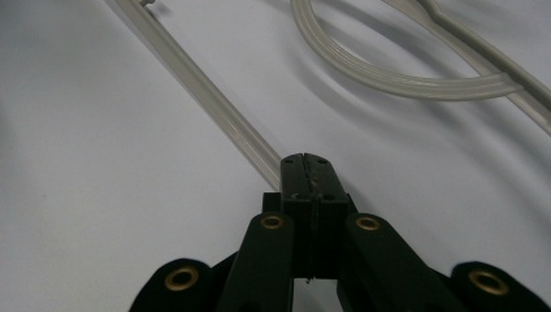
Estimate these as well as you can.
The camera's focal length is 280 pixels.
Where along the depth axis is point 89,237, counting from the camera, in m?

0.11 m

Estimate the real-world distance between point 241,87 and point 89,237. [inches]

4 in

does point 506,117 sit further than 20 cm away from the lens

nope

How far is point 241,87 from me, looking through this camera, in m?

0.15 m

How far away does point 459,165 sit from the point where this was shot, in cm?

12 cm

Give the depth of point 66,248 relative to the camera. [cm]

11 cm

